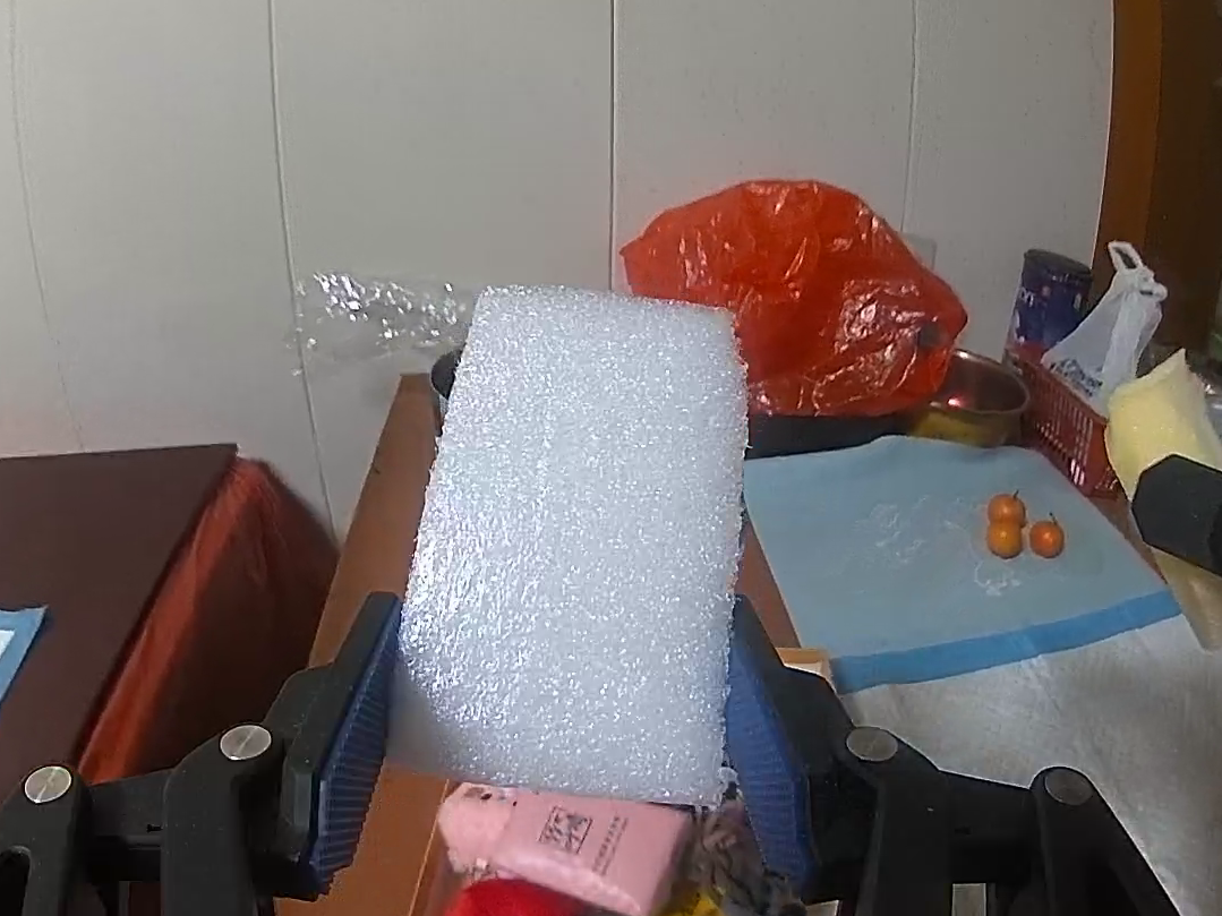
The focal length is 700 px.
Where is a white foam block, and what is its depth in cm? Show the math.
Location: (565, 623)
Edges: (420, 524), (738, 559)
Span in pixels = √((738 − 420)² + (559 − 524)²) = 320 px
Real span ≈ 5.4 cm
Depth = focal length × real span / span in pixels = 700 × 5.4 / 320 = 11.8 cm
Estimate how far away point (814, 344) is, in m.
0.627
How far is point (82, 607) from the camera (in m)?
0.558
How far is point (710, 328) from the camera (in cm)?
13.0
